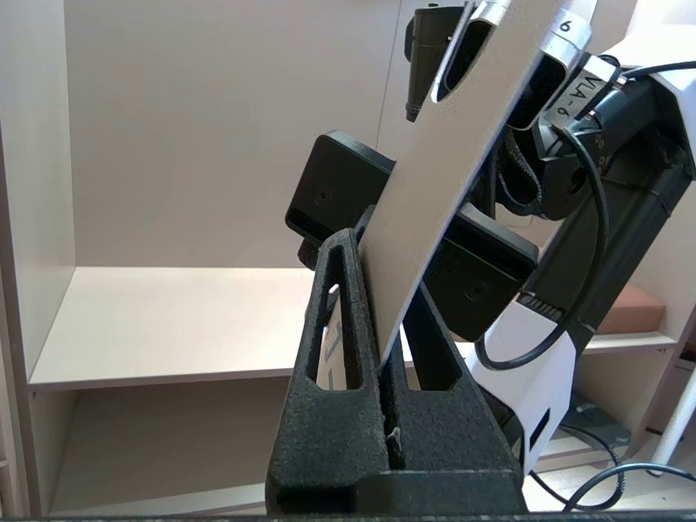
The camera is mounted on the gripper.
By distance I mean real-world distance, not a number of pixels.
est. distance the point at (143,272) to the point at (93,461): 16.7 inches.
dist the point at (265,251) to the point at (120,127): 16.6 inches.
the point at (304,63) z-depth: 40.4 inches.
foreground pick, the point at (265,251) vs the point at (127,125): The point at (127,125).
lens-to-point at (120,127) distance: 37.9 inches.
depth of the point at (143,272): 42.5 inches.
